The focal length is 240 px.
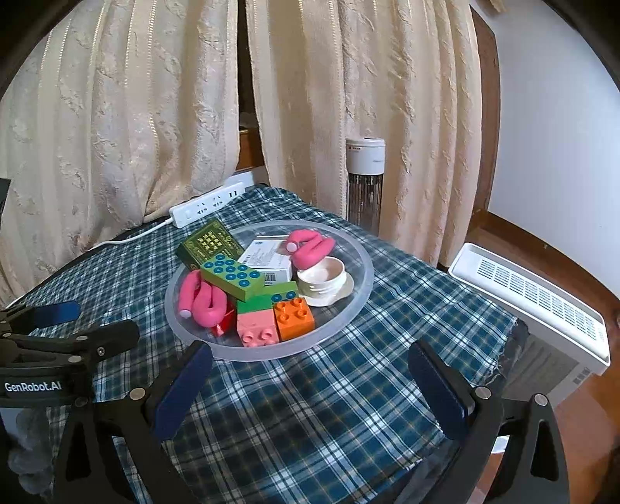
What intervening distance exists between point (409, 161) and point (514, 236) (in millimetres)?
2233

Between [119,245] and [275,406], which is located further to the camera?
[119,245]

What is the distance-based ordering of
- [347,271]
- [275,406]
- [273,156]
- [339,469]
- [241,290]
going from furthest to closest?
1. [273,156]
2. [347,271]
3. [241,290]
4. [275,406]
5. [339,469]

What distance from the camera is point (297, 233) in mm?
285

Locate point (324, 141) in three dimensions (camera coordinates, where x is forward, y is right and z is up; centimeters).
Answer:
(50.6, 3.0, 31.5)

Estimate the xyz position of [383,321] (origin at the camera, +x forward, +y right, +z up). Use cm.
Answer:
(21.9, 6.8, -4.5)

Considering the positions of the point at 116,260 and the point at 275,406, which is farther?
the point at 116,260

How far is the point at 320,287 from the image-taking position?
0.233 meters

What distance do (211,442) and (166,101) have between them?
613 mm

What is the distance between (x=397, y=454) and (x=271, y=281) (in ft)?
0.637

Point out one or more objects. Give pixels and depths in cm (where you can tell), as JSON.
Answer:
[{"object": "clear plastic bowl", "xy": [364, 267]}, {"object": "white tower appliance", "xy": [364, 178], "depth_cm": 60.5}, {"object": "white box", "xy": [267, 259], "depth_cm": 25.6}, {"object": "dark green box", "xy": [207, 244], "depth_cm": 26.1}, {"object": "green studded block", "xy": [232, 275], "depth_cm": 21.2}, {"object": "white power strip", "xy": [207, 204], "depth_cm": 46.9}]

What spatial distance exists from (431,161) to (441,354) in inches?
37.38

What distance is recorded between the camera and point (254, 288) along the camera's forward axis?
0.210 metres

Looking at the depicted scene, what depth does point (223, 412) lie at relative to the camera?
0.154 metres

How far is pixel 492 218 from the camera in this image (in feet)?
6.728

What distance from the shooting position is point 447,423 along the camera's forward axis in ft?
0.206

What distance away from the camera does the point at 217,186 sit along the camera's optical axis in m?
0.473

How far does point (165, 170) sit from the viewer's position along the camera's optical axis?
437 mm
